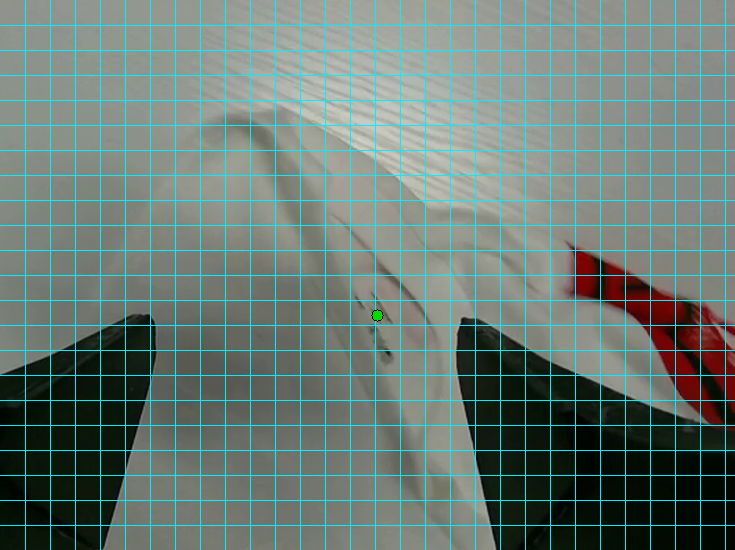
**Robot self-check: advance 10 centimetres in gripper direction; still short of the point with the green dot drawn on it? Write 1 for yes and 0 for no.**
0

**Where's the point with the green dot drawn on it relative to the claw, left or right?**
right

